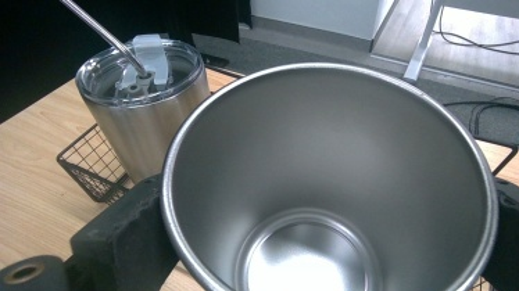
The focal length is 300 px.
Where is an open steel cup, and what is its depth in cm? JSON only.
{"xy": [326, 193], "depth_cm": 12.7}
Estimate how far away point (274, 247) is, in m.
0.12
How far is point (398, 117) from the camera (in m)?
0.10
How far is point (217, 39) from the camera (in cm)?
181.5
